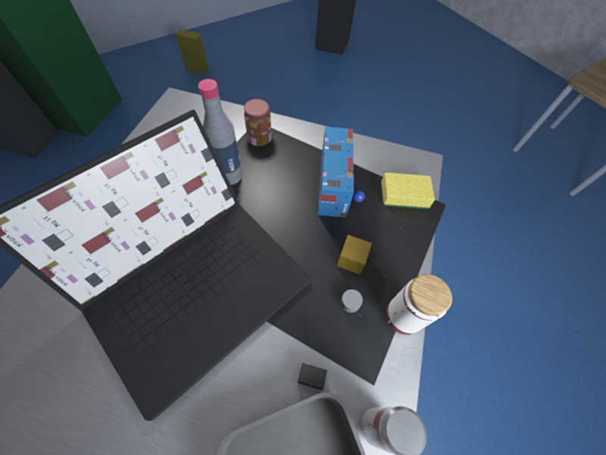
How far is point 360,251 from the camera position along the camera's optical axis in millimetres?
588

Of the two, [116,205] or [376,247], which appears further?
[376,247]

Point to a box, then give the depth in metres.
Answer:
(336, 172), 0.623 metres

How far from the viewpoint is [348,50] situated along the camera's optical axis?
7.643 ft

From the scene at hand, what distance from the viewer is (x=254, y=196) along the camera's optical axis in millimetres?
697

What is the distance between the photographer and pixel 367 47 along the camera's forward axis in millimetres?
2361

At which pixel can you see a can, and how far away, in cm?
(395, 430), 37.4 cm

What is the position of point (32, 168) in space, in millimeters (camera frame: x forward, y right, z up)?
(1655, -1422, 308)

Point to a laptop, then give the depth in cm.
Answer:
[154, 258], 59.5 cm

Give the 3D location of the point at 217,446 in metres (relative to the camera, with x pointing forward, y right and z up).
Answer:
(0.468, -0.128, -0.324)

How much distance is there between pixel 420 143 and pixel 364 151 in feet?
4.135

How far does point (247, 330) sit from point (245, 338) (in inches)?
0.54

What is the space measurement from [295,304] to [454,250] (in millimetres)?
1200

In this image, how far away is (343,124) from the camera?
192.7cm

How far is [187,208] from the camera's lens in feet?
1.961

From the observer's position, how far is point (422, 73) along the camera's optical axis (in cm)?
222.4

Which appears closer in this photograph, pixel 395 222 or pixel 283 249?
pixel 283 249

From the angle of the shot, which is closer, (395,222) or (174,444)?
(174,444)

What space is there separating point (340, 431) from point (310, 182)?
483 mm

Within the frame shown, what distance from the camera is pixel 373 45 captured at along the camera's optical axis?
2.375 meters

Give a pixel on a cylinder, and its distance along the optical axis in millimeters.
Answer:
(351, 300), 566 millimeters
